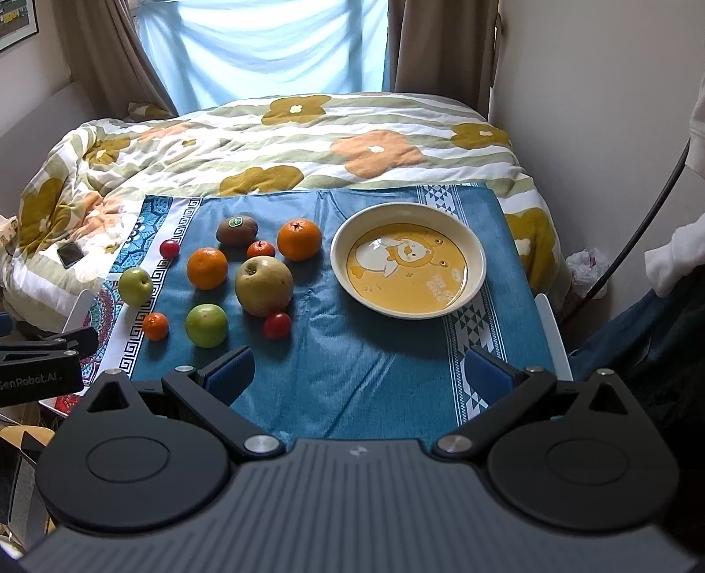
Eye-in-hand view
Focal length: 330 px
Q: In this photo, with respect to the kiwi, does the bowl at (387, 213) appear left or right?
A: right
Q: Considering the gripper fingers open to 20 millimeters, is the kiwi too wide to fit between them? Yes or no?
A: yes
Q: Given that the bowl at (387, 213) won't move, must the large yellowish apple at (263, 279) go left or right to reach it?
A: right
